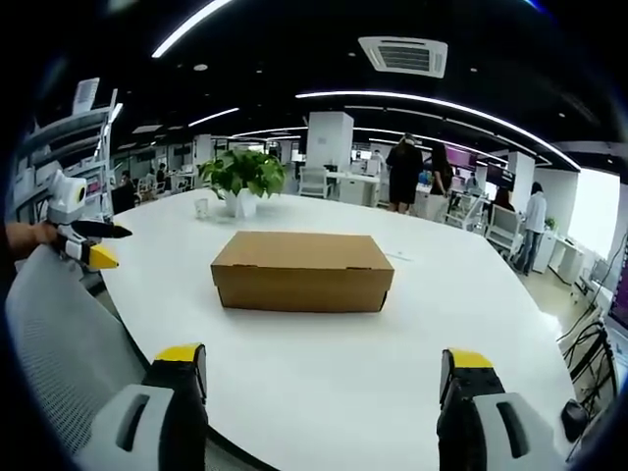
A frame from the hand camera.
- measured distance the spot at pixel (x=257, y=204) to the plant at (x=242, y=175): 0.4 metres
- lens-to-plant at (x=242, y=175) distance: 0.7 metres
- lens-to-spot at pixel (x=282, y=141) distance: 5.6 metres
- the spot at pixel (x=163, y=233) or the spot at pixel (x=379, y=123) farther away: the spot at pixel (x=379, y=123)
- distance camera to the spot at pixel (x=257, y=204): 1.1 metres
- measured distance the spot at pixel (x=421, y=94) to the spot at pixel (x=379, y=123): 2.7 metres
